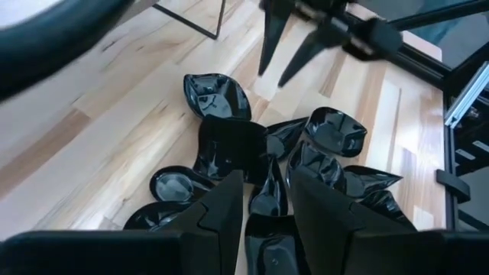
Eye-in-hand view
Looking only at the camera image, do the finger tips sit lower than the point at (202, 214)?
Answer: No.
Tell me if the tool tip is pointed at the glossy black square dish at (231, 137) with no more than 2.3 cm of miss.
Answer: No.
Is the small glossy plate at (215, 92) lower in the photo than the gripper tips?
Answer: No.
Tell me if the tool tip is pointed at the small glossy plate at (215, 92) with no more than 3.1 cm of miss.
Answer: No.
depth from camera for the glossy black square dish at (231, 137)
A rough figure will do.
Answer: Roughly 31 cm.
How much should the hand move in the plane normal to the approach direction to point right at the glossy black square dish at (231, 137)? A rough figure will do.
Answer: 3 cm to the left / 5 cm down.
